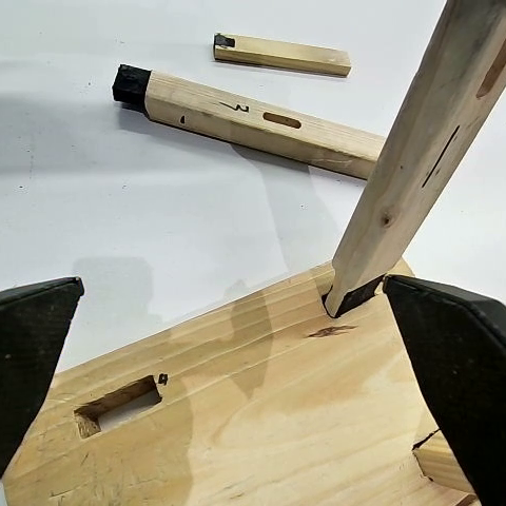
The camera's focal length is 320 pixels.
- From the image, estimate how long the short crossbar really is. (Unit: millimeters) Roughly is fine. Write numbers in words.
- one hundred thirty-five millimetres
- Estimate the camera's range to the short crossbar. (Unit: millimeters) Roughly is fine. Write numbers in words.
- three hundred two millimetres
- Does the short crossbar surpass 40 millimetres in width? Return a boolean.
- false
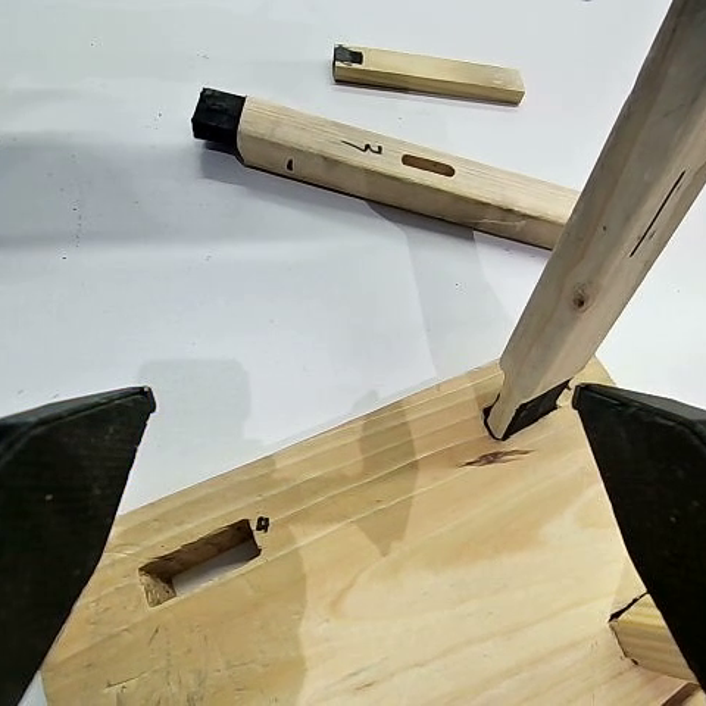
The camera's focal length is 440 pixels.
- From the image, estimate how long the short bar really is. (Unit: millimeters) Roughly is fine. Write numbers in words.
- one hundred thirty-five millimetres
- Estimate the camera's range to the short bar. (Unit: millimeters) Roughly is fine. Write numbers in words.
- three hundred two millimetres
